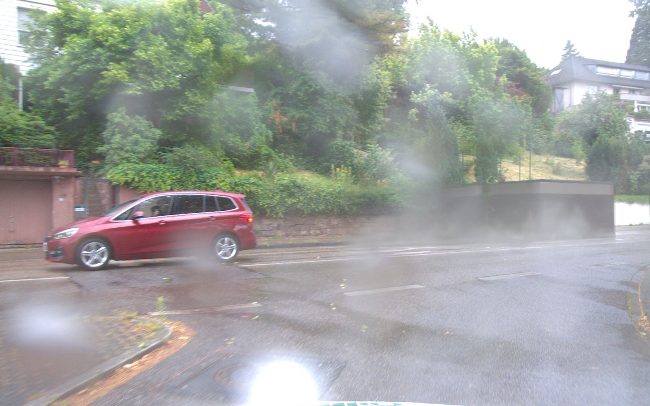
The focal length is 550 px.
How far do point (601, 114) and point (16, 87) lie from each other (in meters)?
36.3

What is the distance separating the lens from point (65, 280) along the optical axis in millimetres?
9936

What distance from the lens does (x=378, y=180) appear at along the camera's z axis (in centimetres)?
2497

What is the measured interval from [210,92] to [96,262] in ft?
41.3

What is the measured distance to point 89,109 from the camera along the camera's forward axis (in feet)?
75.7

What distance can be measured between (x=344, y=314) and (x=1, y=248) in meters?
14.4

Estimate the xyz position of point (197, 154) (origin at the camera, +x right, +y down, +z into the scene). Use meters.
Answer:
(-4.85, -1.60, 20.04)

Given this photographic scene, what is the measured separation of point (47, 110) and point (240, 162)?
8.19 m

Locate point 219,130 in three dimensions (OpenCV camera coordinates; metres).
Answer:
(-4.89, -2.93, 24.06)

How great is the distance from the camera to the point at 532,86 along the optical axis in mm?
52561

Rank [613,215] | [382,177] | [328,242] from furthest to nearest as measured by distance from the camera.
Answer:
1. [613,215]
2. [382,177]
3. [328,242]

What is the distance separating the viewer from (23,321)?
6.46 metres

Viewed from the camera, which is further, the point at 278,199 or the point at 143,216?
the point at 278,199

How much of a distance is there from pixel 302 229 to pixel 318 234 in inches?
32.1

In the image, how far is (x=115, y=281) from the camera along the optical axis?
31.2 feet

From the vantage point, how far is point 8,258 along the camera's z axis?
15.7 metres

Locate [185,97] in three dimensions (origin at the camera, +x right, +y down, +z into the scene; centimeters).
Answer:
(-578, -388, 2174)

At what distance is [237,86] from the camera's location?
28.2 metres

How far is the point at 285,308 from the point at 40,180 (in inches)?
537

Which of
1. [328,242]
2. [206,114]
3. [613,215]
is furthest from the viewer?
[613,215]

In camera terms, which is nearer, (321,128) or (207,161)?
(207,161)

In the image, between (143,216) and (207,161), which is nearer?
(143,216)

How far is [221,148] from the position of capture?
2381cm
